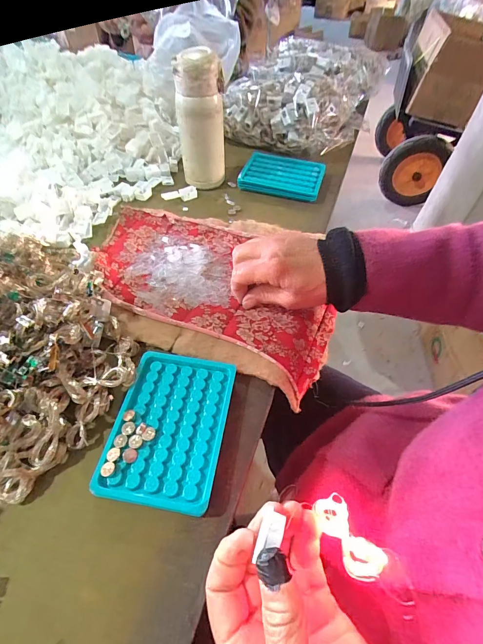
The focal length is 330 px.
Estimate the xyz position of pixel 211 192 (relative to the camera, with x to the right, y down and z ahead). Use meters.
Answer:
(-0.048, -0.213, 0.536)

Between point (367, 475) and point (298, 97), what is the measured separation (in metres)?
0.573

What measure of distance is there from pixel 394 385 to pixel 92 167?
108.6cm

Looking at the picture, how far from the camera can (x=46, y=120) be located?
1.872 feet

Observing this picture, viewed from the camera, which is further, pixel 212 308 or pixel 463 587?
pixel 212 308

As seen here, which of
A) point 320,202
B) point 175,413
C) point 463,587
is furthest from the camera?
point 320,202

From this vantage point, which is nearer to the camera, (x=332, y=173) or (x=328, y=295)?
(x=328, y=295)

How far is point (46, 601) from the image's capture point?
22.8 cm

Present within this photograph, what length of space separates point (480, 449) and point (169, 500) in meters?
0.225

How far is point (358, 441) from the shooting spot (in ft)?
1.246

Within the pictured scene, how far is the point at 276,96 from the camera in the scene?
56.1 centimetres

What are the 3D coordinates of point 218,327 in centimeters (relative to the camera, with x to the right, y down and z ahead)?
(-2.5, 0.6, 36.2)

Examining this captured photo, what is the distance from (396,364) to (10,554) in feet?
3.772

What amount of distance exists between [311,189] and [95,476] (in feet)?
1.564

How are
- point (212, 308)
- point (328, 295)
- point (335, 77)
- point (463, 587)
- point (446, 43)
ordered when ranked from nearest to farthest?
point (463, 587) < point (328, 295) < point (212, 308) < point (335, 77) < point (446, 43)

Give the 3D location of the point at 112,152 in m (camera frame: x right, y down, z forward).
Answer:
(-0.216, -0.284, 0.549)

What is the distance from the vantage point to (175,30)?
1.658 feet

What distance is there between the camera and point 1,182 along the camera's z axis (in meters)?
0.472

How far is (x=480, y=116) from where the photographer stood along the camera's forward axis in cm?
102.2

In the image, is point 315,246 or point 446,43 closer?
point 315,246

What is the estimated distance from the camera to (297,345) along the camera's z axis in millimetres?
361

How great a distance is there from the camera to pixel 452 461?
0.776ft

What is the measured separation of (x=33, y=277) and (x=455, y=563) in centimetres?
42.2
